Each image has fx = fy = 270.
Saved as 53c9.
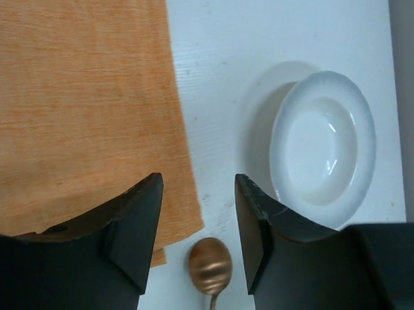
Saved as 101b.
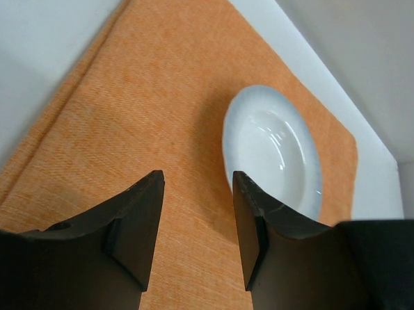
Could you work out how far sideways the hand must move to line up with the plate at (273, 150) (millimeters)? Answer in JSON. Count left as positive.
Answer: {"left_mm": -83}
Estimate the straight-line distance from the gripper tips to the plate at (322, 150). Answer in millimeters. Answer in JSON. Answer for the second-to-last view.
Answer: {"result_mm": 242}
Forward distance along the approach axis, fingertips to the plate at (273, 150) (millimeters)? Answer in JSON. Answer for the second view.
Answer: {"result_mm": 130}
